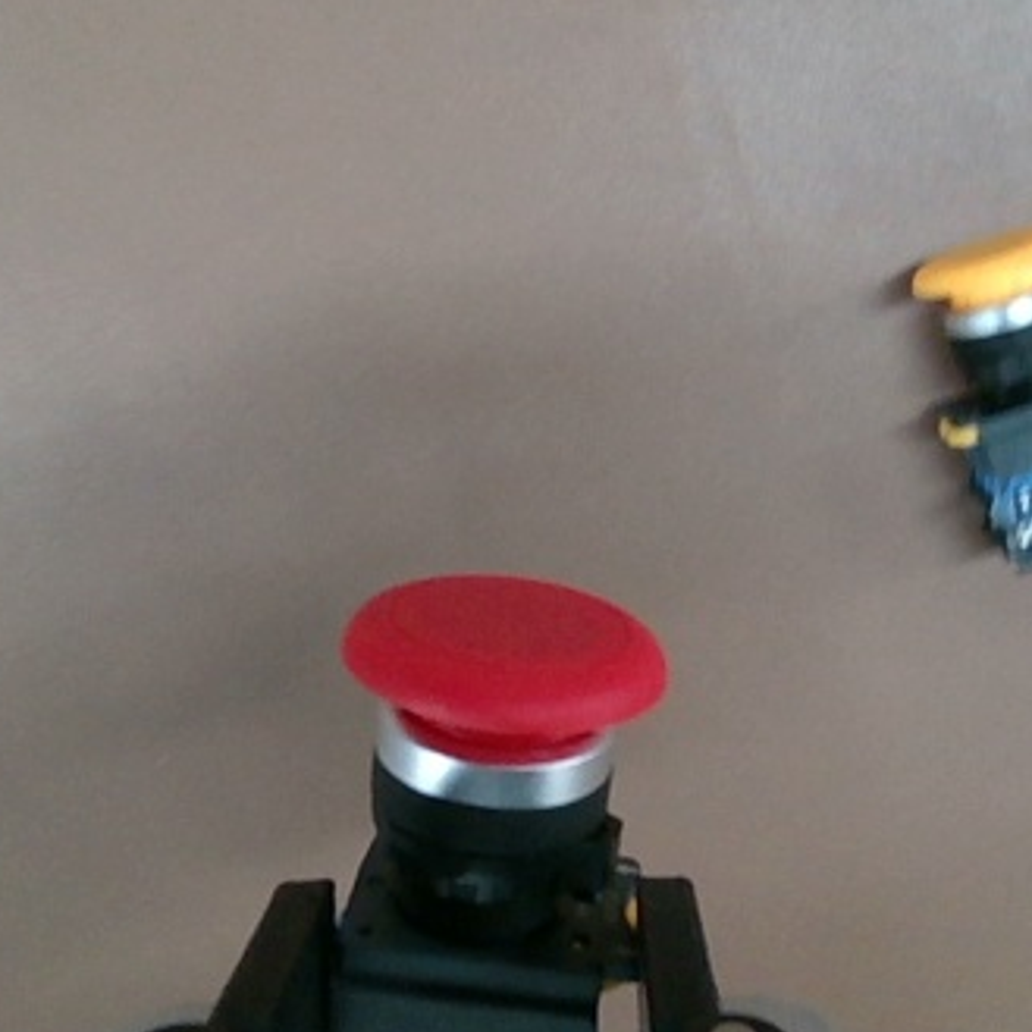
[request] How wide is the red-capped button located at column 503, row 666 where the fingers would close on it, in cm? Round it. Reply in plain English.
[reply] For the red-capped button located at column 503, row 666, the width is 4 cm.
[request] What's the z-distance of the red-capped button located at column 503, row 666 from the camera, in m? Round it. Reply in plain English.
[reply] The estimated depth of the red-capped button located at column 503, row 666 from the camera is 0.14 m.
